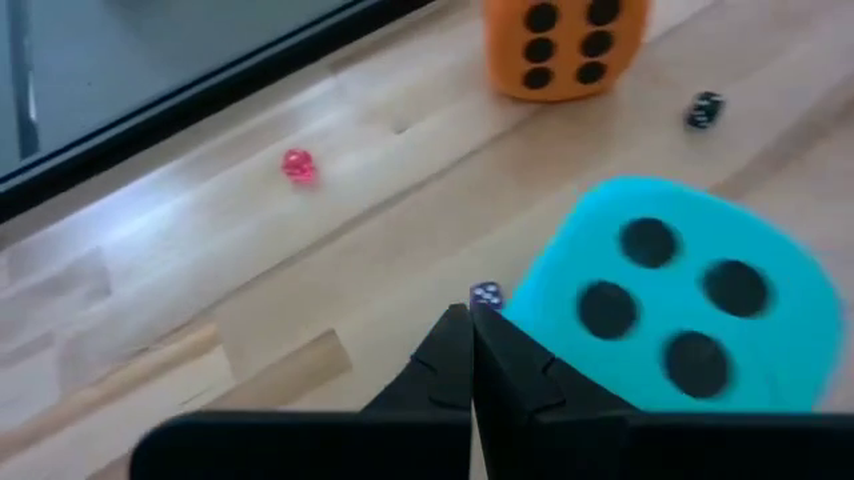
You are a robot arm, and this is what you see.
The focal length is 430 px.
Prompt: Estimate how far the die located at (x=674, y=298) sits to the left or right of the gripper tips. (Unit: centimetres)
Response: 5.7 centimetres right, more or less.

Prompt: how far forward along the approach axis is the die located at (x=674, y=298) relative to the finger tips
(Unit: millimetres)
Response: The die located at (x=674, y=298) is 10 millimetres ahead.

